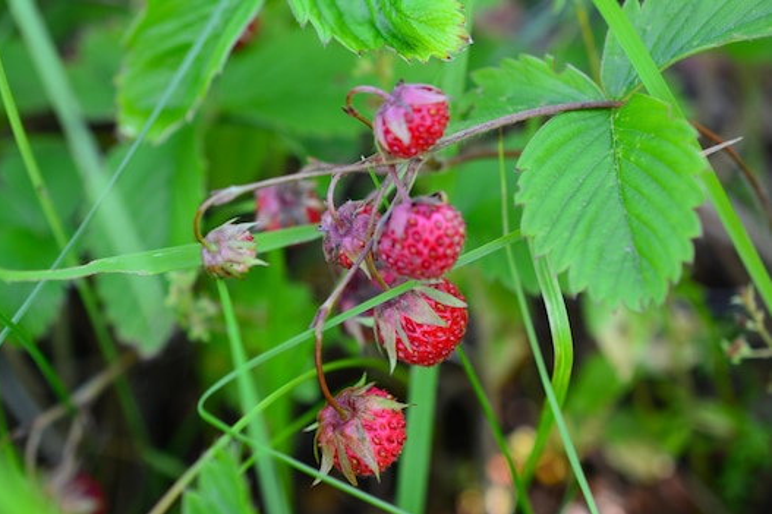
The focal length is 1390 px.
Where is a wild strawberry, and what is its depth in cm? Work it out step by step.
Location: (361, 432)
Endpoints: (325, 473), (390, 394)
Apparent size = √((390 − 325)² + (473 − 394)²) = 102 px
Real size ≈ 1.3 cm
Depth = focal length × real size ÷ apparent size = 1390 × 1.3 ÷ 102 = 17.7 cm
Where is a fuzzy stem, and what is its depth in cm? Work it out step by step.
Location: (390, 163)
Endpoints: (199, 207), (621, 101)
Apparent size = √((621 − 199)² + (207 − 101)²) = 435 px
Real size ≈ 5.5 cm
Depth = focal length × real size ÷ apparent size = 1390 × 5.5 ÷ 435 = 17.6 cm
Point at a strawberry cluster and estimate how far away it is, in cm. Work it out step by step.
Location: (369, 270)
Endpoints: (355, 481), (375, 88)
Apparent size = √((375 − 355)² + (481 − 88)²) = 394 px
Real size ≈ 4.9 cm
Depth = focal length × real size ÷ apparent size = 1390 × 4.9 ÷ 394 = 17.3 cm
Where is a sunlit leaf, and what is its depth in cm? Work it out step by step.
Location: (614, 199)
Endpoints: (607, 110), (621, 302)
Apparent size = √((621 − 607)² + (302 − 110)²) = 193 px
Real size ≈ 2.4 cm
Depth = focal length × real size ÷ apparent size = 1390 × 2.4 ÷ 193 = 17.3 cm
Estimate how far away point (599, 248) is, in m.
0.17
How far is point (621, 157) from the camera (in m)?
0.18
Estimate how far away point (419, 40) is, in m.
0.18
